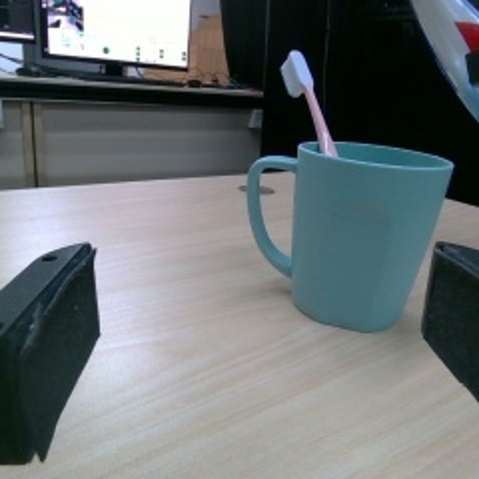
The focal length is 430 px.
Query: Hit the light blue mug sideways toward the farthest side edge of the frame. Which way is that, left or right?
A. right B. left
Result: B
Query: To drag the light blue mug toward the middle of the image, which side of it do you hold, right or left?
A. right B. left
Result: B
